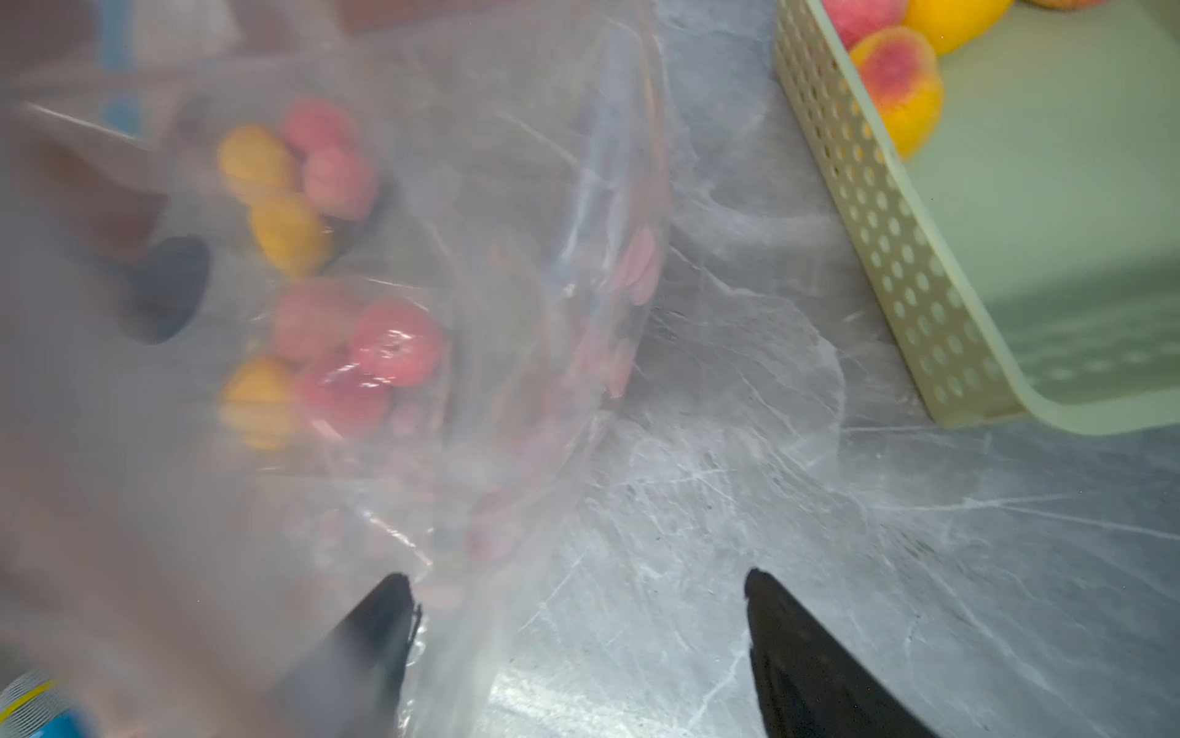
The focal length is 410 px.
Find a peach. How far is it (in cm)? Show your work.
Location: (895, 57)
Edges: (881, 31), (932, 132)
Span in the image = sqrt((932 - 881)^2 + (132 - 31)^2) = 113 px
Physical span ≈ 5.8 cm
Depth = focal length * physical span / span in the image = 410 * 5.8 / 113 = 21.0 cm
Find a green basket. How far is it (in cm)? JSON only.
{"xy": [1018, 234], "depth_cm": 23.2}
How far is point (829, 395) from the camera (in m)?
0.241
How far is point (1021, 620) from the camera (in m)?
0.192
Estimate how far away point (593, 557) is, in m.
0.254
